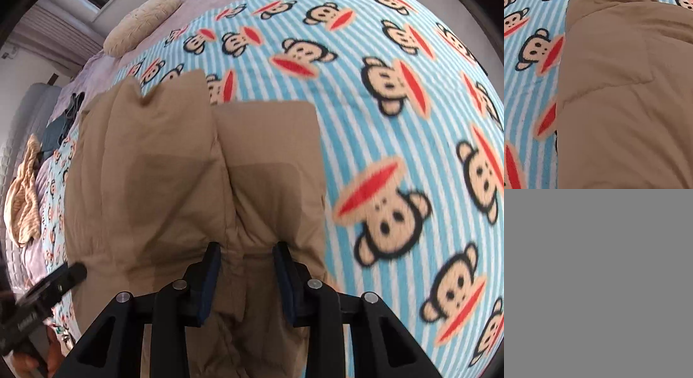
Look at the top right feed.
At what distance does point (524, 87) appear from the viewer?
25.6 cm

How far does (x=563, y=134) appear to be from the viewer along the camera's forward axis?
139 millimetres

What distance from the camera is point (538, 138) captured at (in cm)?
21.5

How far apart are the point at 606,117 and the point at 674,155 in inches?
1.95

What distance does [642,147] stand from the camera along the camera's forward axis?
0.112 metres

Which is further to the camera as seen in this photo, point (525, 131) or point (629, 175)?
point (525, 131)

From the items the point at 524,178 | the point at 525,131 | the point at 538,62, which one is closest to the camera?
the point at 524,178

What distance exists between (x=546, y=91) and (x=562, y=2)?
0.677 feet

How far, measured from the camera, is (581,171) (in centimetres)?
11.5

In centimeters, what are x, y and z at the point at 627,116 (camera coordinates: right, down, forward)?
(1.8, 1.4, 12.2)

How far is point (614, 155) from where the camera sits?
0.112m

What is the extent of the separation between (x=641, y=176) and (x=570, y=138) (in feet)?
0.184

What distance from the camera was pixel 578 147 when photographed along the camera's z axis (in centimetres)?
12.5

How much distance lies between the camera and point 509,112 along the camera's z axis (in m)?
0.236

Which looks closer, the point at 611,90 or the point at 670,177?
the point at 670,177

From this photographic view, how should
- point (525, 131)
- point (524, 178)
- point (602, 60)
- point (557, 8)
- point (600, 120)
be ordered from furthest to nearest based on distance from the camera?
point (557, 8) > point (525, 131) > point (524, 178) > point (602, 60) > point (600, 120)

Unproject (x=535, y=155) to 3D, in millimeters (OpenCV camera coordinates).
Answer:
(-72, 64, 204)

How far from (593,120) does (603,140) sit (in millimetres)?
16

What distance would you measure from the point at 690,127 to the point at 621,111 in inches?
1.80

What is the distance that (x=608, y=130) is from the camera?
12.0 cm

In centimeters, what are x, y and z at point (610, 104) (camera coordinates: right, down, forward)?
(0.8, 0.7, 12.9)

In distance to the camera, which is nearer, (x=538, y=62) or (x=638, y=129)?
(x=638, y=129)
